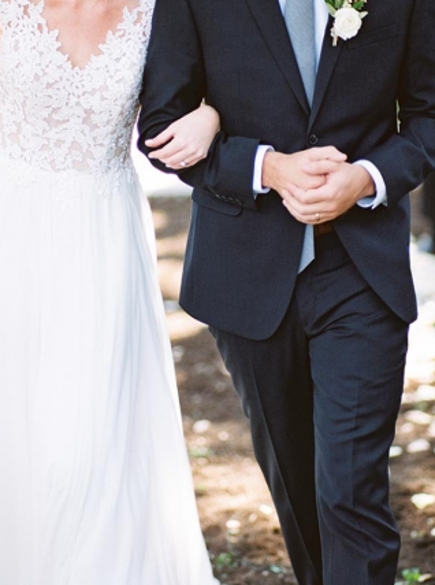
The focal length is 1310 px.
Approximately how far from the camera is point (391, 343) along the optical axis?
3016 millimetres

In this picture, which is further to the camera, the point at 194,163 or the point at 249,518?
the point at 249,518

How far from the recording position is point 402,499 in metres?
4.84

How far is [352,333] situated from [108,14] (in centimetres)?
106

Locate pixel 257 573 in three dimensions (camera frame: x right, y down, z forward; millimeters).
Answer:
(127, 889, 4213)

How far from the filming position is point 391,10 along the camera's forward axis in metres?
2.96

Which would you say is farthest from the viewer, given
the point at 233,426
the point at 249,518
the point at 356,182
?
the point at 233,426

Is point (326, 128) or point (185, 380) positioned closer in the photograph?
point (326, 128)

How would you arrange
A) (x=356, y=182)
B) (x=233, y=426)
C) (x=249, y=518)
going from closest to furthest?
(x=356, y=182)
(x=249, y=518)
(x=233, y=426)

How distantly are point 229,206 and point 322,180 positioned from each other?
0.98 feet

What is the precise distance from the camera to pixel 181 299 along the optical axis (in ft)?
10.6

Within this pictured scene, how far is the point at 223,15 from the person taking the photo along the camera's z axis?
297 cm

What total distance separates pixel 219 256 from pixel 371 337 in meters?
0.42

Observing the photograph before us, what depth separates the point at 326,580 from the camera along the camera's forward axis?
298 cm

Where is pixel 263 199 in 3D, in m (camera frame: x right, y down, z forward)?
(0.11, -0.22, 3.05)

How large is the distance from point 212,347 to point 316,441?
392 cm

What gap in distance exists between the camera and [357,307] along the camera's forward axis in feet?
9.84

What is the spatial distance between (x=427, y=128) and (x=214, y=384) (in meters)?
3.45

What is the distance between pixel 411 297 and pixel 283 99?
547mm

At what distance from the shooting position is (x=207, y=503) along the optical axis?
15.8ft

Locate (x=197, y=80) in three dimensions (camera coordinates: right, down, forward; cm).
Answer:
(-5, -50, 307)

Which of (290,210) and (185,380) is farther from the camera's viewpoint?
(185,380)

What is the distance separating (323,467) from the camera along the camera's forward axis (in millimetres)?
2985
